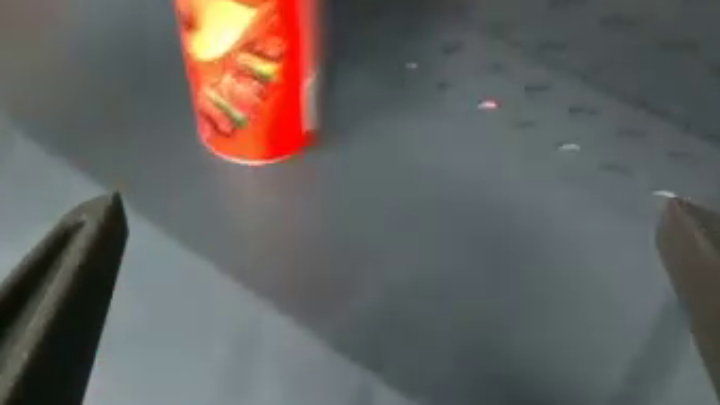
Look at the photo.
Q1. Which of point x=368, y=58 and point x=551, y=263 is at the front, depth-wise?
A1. Point x=551, y=263

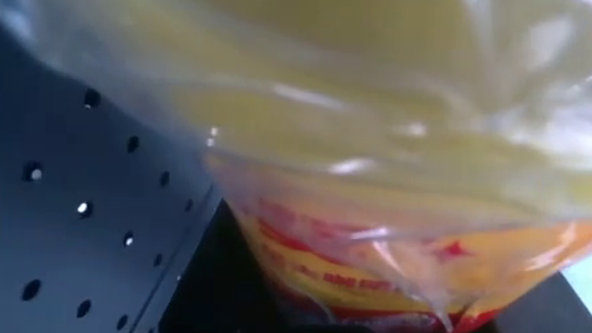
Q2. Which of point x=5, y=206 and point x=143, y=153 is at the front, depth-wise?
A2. Point x=5, y=206

